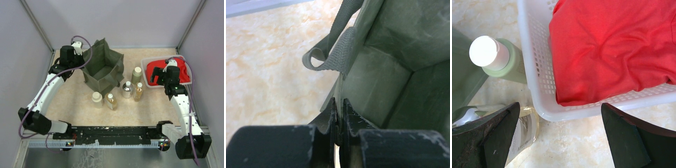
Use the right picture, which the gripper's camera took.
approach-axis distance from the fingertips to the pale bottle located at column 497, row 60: 3.2 in.
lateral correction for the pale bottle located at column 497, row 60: Left.
